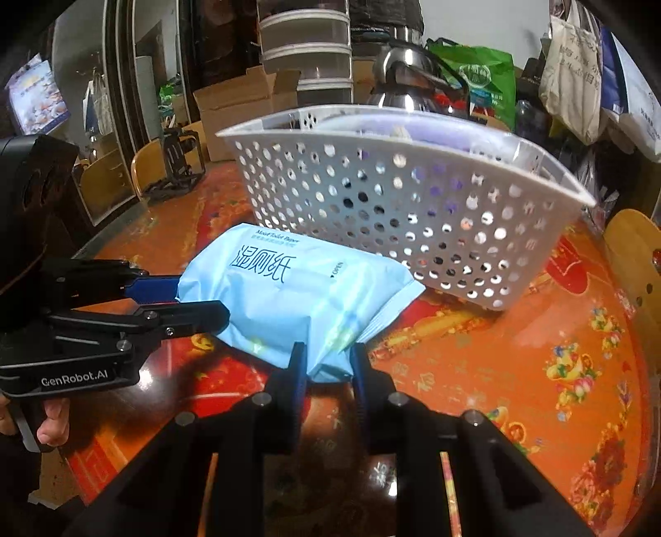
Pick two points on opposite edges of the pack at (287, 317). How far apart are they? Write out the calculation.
Actual size ≈ 7.9 cm
Edge pixels: (268, 363), (320, 239)
Apparent size = √((320 - 268)² + (363 - 239)²) = 134 px
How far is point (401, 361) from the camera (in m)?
0.163
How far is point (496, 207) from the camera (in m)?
0.115
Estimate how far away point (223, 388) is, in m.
0.154
